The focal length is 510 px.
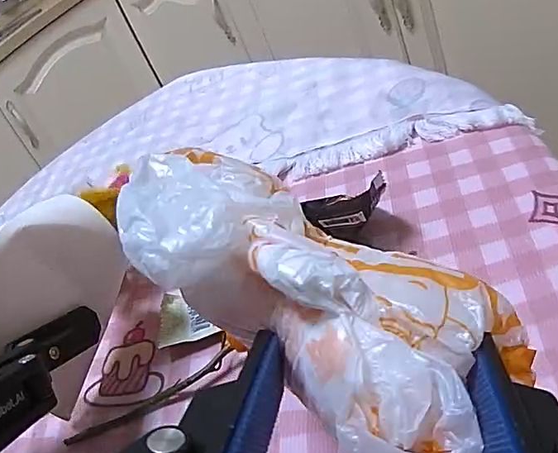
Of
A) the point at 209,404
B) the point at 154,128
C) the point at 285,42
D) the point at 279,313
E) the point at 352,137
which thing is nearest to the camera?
the point at 209,404

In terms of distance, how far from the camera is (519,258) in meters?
0.202

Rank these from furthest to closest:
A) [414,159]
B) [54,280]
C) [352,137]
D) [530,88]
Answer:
[530,88], [352,137], [414,159], [54,280]

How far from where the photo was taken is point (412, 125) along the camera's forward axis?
0.296m

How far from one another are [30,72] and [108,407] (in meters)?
1.131

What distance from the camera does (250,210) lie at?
125 millimetres

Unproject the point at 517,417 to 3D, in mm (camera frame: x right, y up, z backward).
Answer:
(42, -35, -80)

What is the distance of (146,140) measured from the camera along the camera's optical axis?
1.441ft

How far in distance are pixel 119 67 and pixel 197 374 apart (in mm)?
1254

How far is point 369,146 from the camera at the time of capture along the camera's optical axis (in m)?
0.297

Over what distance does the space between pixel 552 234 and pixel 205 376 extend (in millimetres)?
171

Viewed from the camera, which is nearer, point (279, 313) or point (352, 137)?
point (279, 313)

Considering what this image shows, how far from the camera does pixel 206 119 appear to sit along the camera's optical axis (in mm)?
418

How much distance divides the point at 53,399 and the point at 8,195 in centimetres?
115.3

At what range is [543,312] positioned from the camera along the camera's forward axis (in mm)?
180

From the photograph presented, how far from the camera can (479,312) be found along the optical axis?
0.357ft

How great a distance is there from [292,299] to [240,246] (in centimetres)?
1.7

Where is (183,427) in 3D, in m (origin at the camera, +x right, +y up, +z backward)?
(-0.019, -0.037, -0.090)

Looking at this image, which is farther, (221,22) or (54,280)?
(221,22)

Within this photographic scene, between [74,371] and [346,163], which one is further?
[346,163]

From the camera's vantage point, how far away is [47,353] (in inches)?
7.23

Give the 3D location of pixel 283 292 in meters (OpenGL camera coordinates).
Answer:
(0.001, -0.015, -0.115)

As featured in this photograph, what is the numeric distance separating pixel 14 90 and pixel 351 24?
32.02 inches
